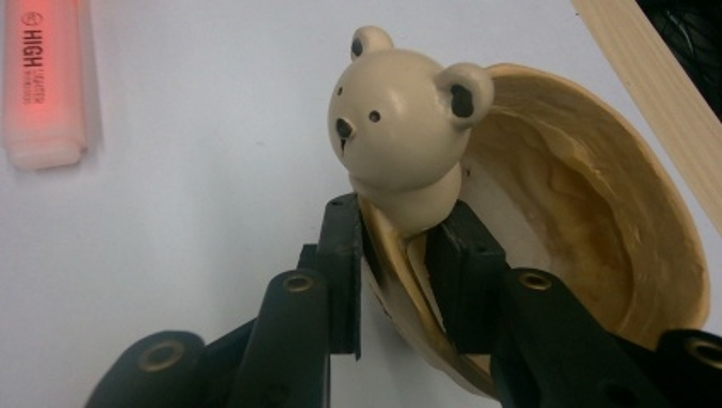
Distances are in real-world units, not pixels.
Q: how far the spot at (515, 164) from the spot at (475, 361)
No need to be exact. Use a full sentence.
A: A string stretched from the spot at (515, 164) to the spot at (475, 361) would measure 0.07 m.
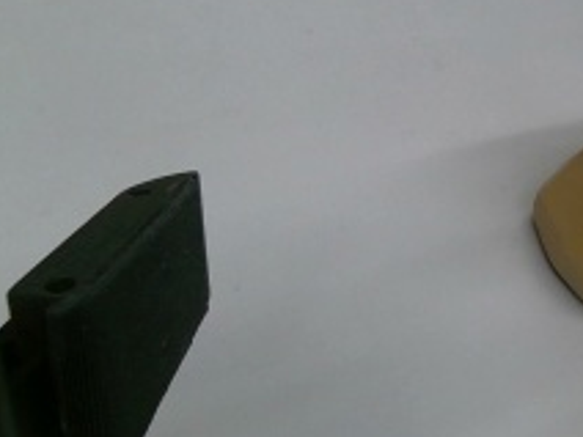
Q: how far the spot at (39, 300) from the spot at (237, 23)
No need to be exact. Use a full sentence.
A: A string stretched from the spot at (39, 300) to the spot at (237, 23) would measure 0.23 m.
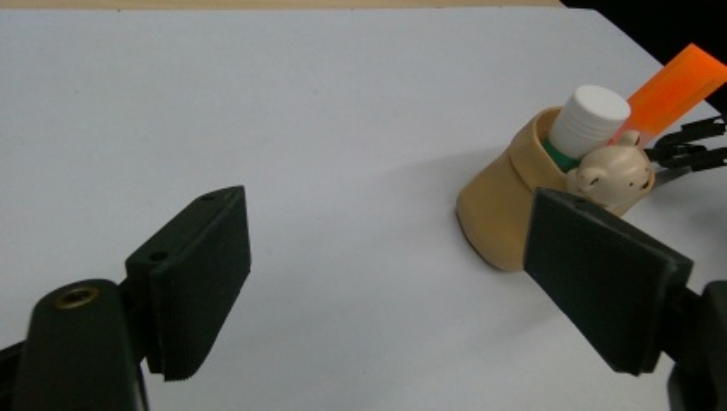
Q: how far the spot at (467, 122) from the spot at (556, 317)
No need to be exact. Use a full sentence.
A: A string stretched from the spot at (467, 122) to the spot at (556, 317) would measure 0.16 m.
